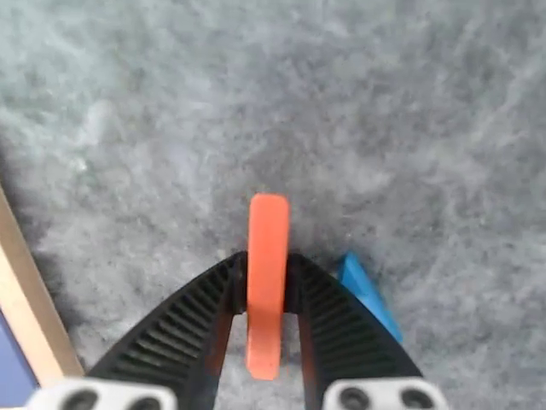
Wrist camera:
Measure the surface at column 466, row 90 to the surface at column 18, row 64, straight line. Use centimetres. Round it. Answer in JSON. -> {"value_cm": 12}
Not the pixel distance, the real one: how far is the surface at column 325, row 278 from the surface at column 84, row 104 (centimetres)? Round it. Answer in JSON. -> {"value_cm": 8}
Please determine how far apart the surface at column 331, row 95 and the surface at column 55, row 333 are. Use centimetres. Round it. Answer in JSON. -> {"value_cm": 12}
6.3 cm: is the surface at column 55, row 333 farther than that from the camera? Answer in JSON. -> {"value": true}
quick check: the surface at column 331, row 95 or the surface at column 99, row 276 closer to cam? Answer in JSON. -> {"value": "surface at column 331, row 95"}
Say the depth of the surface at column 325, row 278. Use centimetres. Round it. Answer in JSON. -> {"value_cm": 11}
